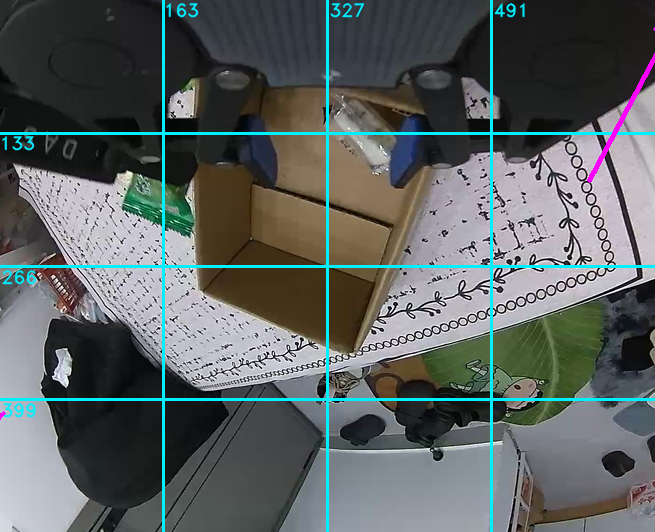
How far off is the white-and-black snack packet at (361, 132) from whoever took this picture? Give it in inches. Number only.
8.2
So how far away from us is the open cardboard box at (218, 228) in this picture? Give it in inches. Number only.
11.2
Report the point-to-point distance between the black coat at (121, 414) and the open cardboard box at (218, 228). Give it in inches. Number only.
20.1
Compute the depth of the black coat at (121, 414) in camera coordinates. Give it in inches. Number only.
21.1
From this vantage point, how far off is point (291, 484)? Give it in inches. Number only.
53.4
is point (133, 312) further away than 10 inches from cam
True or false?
true
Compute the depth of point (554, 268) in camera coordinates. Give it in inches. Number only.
10.0
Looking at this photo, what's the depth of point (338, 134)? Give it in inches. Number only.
8.9
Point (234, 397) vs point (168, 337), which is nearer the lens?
point (168, 337)
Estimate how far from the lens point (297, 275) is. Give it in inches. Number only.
13.0
